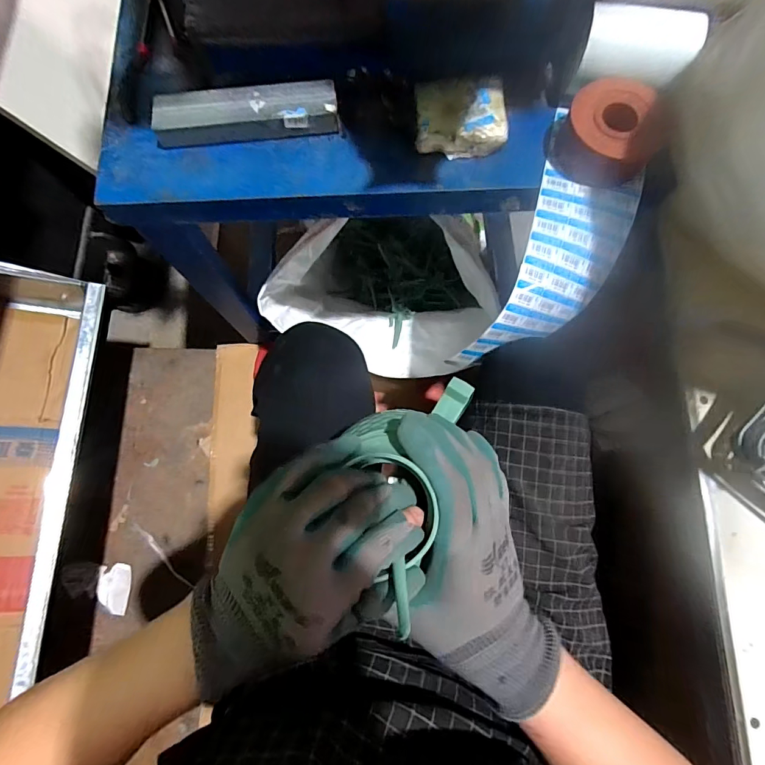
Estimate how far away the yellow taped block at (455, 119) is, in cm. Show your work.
Endpoints: (416, 119), (507, 119)
Actual size ≈ 10.2 cm
Size in pixels = 507 − 416 = 91 px
Focal length ≈ 410 px
Distance = focal length × actual size ÷ size in pixels = 410 × 10.2 ÷ 91 = 46.0 cm
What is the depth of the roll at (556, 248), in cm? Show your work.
Endpoints: (599, 78), (473, 363)
Actual size ≈ 35.7 cm
Size in pixels = √((599 − 473)² + (363 − 78)²) = 312 px
Distance = focal length × actual size ÷ size in pixels = 410 × 35.7 ÷ 312 = 46.9 cm
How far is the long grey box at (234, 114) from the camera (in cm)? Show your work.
Endpoints: (150, 125), (337, 108)
Actual size ≈ 21.1 cm
Size in pixels = √((337 − 150)² + (125 − 108)²) = 188 px
Distance = focal length × actual size ÷ size in pixels = 410 × 21.1 ÷ 188 = 46.0 cm
